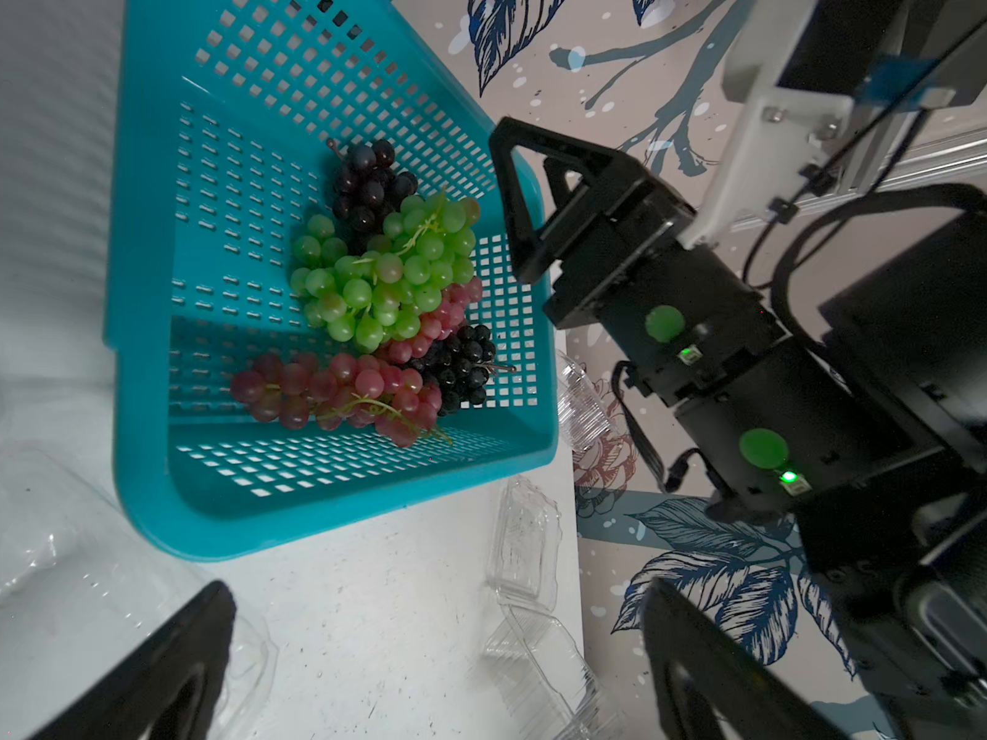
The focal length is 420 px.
the teal basket located at (333, 518) sideways correction	left by 0.04 m
finger alignment to the grapes located at (383, 282)	left by 0.03 m, up by 0.01 m
jaw tips to the teal basket located at (333, 518) forward along the tool axis	0.06 m
fingertip plane to the grapes located at (383, 282)	0.21 m
